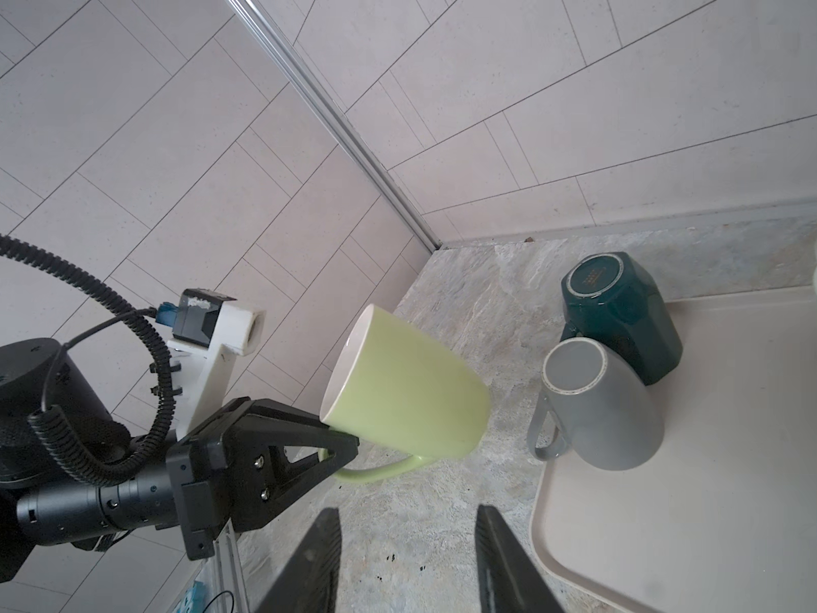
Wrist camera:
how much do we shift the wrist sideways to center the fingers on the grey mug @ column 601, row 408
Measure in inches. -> right 6 in
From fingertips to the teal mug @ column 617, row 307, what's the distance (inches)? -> approximately 11 in
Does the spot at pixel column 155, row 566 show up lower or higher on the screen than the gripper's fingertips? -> lower
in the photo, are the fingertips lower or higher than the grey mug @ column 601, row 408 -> lower
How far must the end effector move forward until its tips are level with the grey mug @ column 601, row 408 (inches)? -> approximately 6 in
